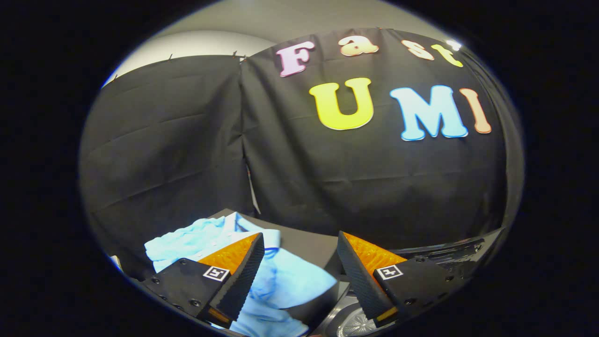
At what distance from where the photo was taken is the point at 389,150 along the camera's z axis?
1.922ft

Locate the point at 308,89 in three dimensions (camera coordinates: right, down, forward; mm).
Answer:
(27, -535, 710)

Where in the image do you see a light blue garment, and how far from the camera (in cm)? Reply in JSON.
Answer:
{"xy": [285, 281], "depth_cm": 13.9}

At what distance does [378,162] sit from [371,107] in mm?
295

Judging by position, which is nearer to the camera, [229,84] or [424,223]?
[424,223]

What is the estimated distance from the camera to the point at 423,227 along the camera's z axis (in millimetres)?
547

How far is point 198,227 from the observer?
0.276 m

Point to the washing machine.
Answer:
[449,255]

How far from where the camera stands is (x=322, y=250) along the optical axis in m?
0.205

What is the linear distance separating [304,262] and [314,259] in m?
0.021

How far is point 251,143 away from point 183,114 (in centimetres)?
47.5

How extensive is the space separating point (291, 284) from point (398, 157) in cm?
65.1

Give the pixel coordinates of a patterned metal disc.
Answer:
[357,323]

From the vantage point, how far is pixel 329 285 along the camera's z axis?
0.135 meters

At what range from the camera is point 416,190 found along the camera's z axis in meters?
0.544

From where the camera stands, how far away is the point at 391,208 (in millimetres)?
617

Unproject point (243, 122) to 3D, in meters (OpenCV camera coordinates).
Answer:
(-0.383, -0.380, 0.868)

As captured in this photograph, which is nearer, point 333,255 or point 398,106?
point 333,255

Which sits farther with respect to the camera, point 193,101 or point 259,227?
point 193,101

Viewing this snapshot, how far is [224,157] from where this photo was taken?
2.592 feet
